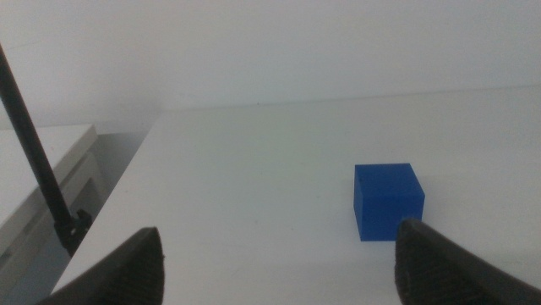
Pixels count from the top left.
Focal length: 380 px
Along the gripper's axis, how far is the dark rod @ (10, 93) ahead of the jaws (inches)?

Looks like 10.9 inches.

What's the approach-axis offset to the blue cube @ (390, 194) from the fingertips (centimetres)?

Something like 17.4 centimetres.

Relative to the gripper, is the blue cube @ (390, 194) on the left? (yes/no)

no

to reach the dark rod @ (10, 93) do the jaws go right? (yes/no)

no

